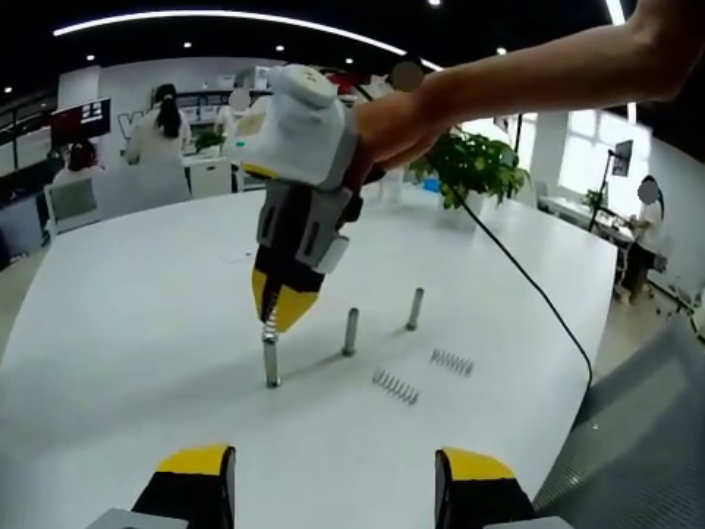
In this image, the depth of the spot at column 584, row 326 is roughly 463 mm.
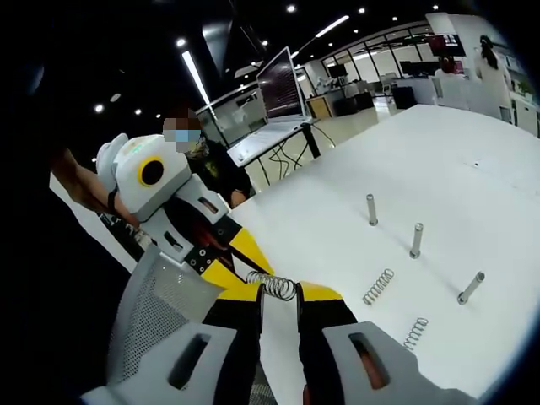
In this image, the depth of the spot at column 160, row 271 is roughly 228 mm.
